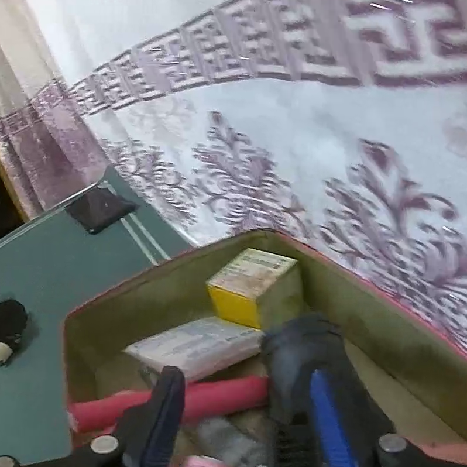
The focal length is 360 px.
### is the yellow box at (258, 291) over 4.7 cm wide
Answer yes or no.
yes

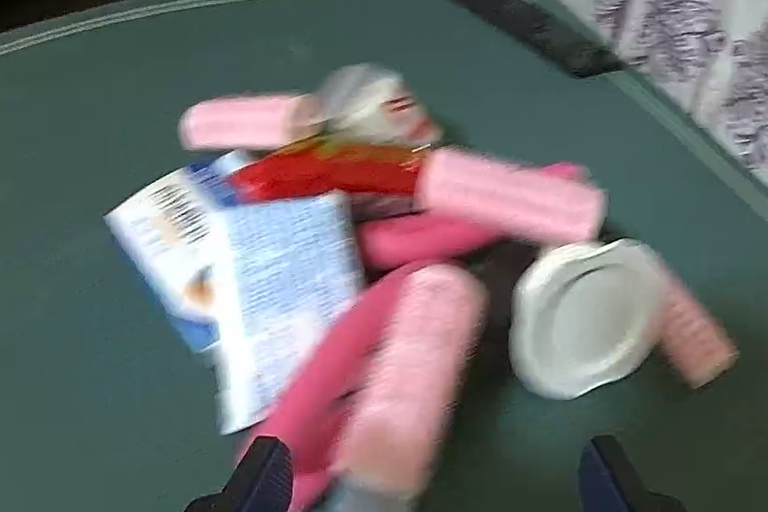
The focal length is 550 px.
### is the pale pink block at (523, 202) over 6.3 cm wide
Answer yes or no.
no

